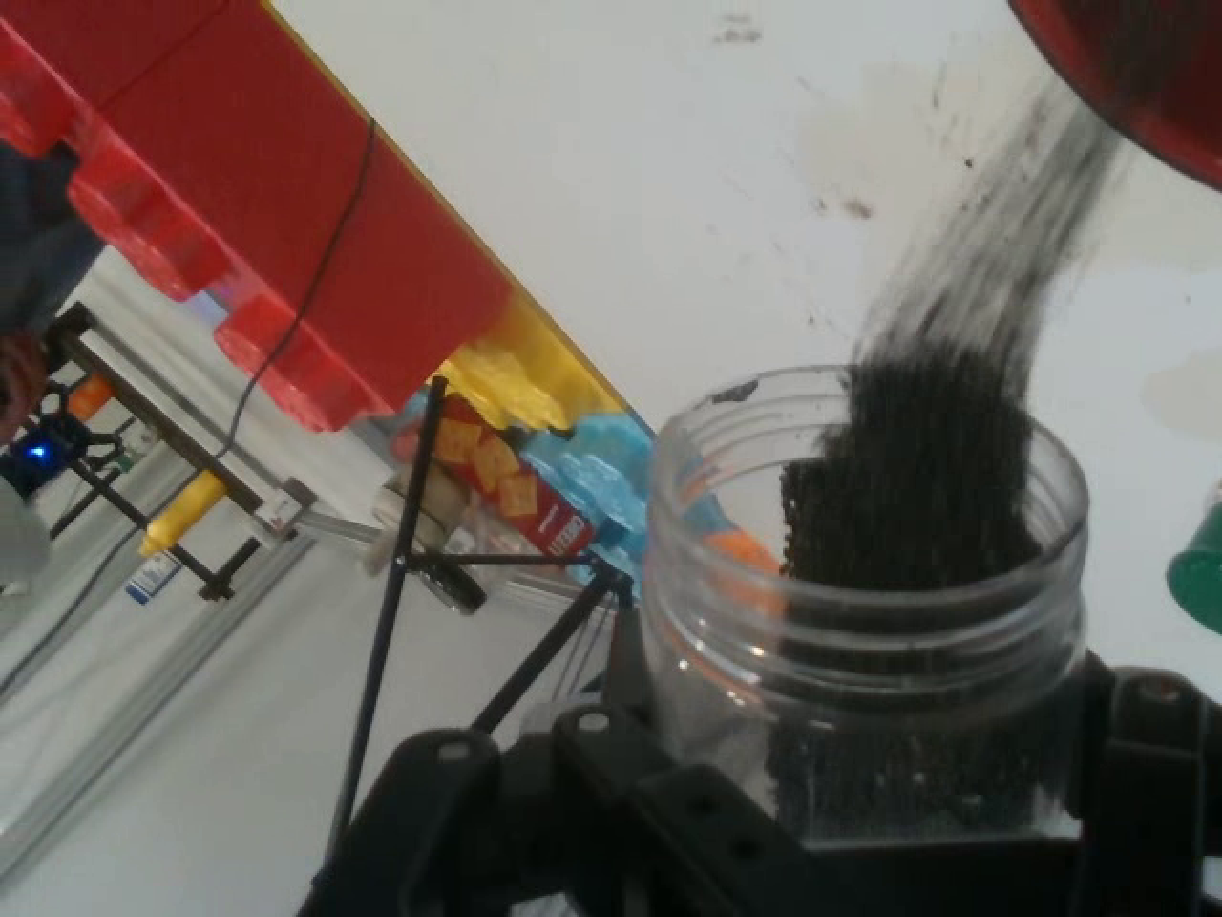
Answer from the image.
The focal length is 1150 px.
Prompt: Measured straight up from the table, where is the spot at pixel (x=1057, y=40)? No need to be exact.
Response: 2 in.

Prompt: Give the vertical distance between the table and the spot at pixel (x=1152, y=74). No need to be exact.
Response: 2 in.

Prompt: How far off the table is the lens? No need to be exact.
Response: 11 in.

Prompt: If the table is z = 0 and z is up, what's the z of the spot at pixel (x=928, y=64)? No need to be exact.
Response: 0 in.

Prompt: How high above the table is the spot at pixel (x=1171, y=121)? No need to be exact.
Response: 2 in.

